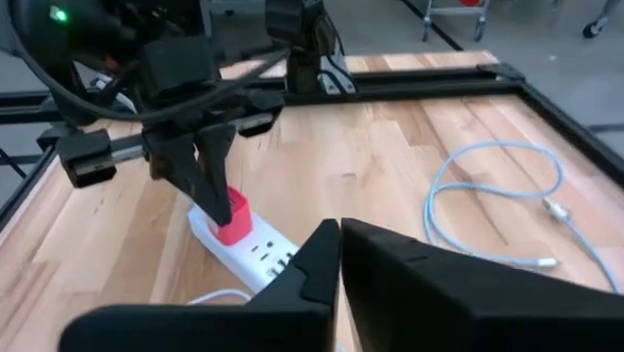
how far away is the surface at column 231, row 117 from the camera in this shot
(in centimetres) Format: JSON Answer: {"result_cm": 30.6}
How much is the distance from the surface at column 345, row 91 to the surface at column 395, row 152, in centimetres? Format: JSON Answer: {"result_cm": 14.7}
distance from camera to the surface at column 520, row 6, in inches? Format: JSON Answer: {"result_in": 131.8}
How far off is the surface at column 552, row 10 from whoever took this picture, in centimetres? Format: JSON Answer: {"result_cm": 325.6}
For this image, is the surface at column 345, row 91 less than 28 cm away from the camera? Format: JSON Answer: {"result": false}
